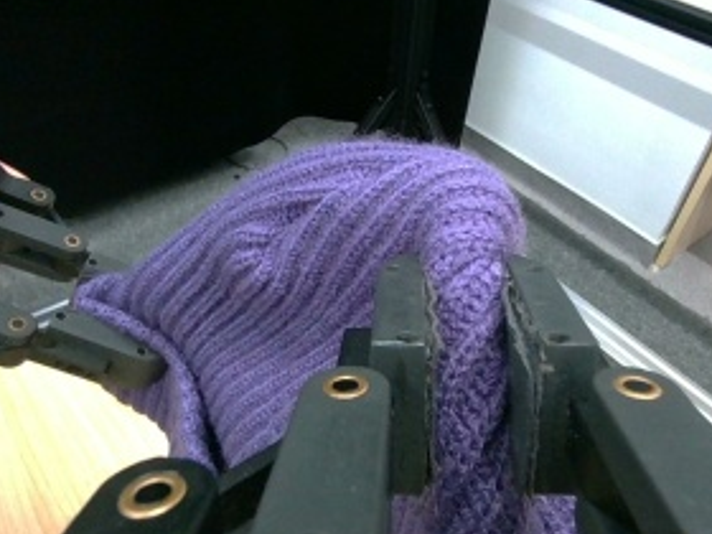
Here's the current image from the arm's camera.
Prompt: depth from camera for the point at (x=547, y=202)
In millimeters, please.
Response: 1602 mm.

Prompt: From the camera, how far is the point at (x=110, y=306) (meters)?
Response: 0.202 m.

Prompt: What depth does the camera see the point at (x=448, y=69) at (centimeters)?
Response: 138.7 cm.

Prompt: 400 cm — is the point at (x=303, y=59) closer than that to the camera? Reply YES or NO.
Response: YES.

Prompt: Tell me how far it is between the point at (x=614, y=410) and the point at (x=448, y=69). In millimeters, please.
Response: 1438 mm.

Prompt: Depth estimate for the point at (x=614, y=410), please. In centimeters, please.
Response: 6.2 cm.

